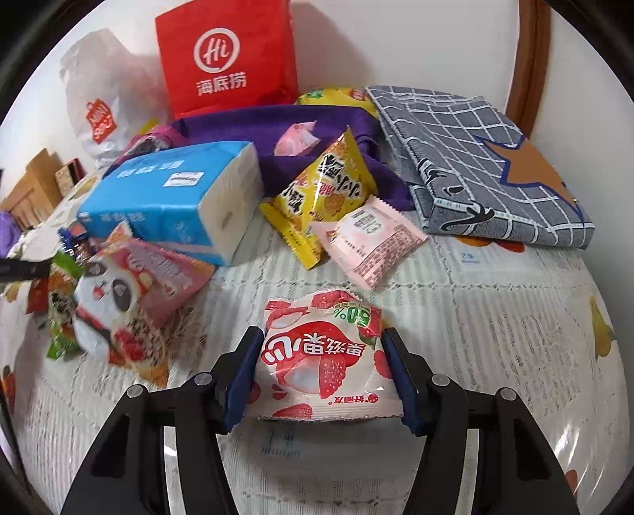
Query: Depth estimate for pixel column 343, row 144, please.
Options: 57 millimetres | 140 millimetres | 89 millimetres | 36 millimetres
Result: 140 millimetres
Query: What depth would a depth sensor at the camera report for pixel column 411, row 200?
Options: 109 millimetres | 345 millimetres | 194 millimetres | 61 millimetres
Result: 194 millimetres
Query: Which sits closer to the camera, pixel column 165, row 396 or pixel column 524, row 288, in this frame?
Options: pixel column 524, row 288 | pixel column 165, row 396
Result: pixel column 165, row 396
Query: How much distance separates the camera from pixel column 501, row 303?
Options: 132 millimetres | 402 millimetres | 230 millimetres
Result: 132 millimetres
